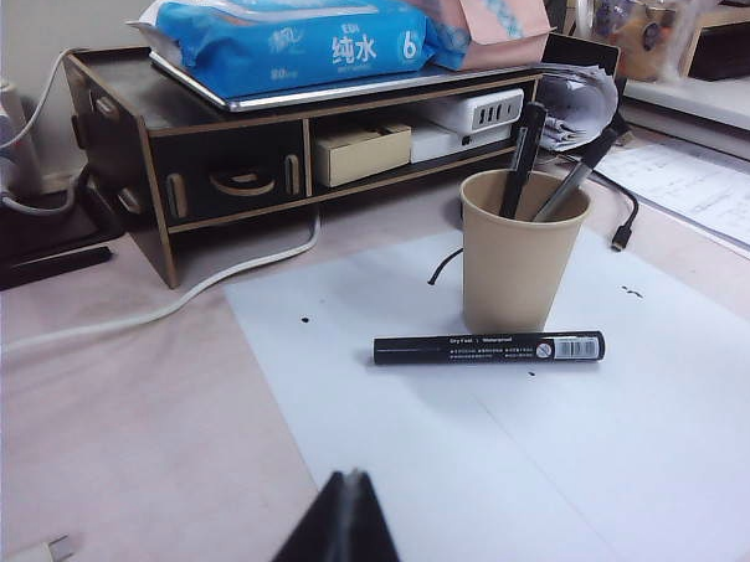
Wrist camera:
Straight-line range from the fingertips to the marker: 24.3cm.
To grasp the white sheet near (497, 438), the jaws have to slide right.
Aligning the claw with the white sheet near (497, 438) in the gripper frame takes 5.4cm right and 13.9cm down.
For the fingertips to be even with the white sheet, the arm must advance 14.7cm.
